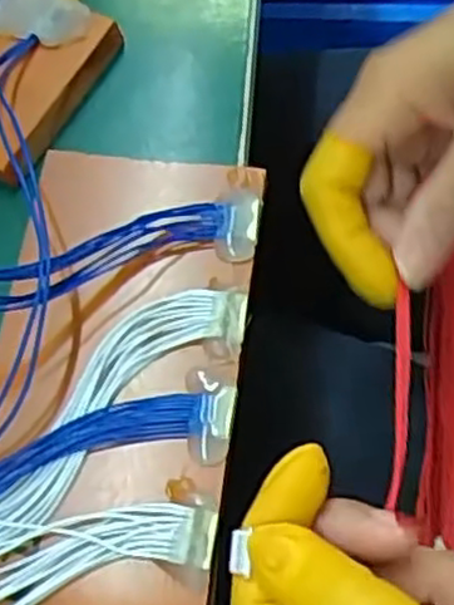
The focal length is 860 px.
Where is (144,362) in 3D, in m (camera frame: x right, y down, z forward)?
(-0.024, 0.017, 0.258)

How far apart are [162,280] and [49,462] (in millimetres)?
66

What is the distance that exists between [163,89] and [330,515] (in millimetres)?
159

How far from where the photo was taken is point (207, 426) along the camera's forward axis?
247 millimetres

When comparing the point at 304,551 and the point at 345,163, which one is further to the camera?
the point at 345,163

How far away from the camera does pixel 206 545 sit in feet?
0.773

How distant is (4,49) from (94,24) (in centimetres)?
3.4

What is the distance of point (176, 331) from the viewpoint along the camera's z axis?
259 millimetres

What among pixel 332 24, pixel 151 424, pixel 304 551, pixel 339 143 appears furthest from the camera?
pixel 332 24

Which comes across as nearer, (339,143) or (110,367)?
(110,367)

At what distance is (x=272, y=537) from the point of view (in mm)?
233

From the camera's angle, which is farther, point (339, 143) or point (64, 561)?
point (339, 143)

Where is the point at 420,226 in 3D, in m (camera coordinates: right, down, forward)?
(0.068, -0.027, 0.297)

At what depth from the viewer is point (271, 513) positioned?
0.239 m

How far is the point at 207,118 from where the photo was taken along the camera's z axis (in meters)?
0.306

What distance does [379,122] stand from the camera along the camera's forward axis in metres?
0.297

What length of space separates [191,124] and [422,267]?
9.5cm

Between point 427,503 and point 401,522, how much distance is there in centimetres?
10.9

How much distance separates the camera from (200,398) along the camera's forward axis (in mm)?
251

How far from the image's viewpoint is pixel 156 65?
31.5 cm

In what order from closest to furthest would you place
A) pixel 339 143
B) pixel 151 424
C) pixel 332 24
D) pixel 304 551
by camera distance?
pixel 304 551 < pixel 151 424 < pixel 339 143 < pixel 332 24

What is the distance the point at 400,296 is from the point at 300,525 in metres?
0.096

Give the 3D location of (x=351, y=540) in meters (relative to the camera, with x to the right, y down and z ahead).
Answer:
(0.035, 0.066, 0.242)
